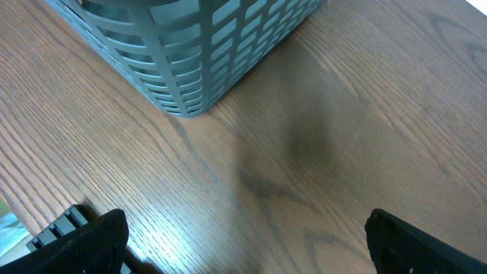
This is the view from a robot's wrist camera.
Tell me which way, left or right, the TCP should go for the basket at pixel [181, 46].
Left
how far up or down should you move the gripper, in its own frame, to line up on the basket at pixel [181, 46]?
Up by 55 mm
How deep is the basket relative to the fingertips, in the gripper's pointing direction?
Approx. 97 mm
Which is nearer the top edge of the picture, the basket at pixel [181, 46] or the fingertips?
The basket at pixel [181, 46]
